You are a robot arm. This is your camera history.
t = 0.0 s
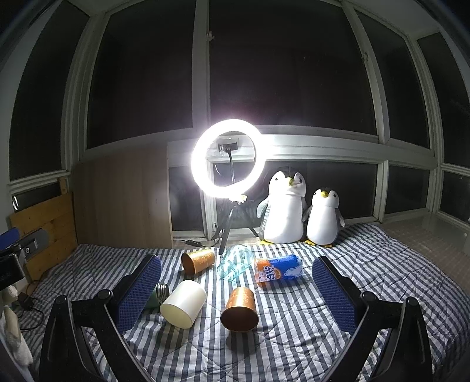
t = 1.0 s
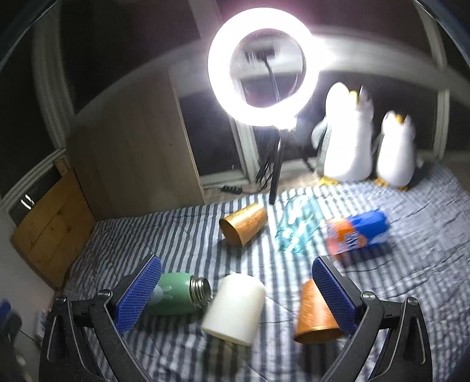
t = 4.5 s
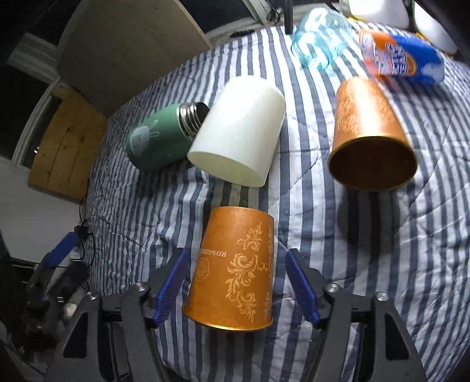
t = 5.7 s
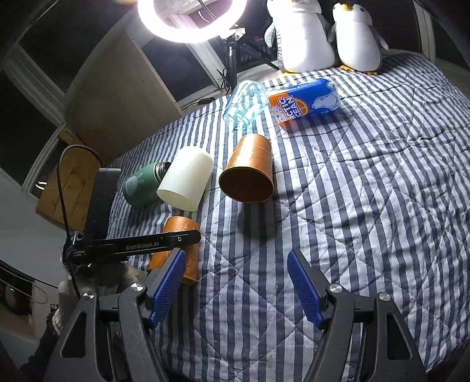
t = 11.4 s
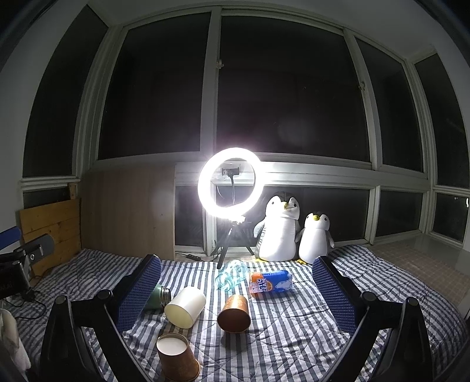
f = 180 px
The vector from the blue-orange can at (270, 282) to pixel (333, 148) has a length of 75.1 cm.
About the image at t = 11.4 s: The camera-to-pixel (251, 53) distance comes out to 74.8 cm.
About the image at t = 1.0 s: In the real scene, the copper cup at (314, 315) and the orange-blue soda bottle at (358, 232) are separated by 16.9 cm, point to point.
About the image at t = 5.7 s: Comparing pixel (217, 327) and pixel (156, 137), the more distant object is pixel (156, 137).
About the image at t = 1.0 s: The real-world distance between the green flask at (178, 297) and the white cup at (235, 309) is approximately 10.1 cm.
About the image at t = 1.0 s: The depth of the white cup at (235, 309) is 21.4 cm.
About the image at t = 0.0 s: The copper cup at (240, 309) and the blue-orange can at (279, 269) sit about 17.7 cm from each other.
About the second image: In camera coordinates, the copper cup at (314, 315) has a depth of 18.1 cm.
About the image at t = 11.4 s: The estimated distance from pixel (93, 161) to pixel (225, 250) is 86.9 cm.
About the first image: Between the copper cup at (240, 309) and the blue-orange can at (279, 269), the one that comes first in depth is the copper cup.
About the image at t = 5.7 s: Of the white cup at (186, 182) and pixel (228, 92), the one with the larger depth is pixel (228, 92).
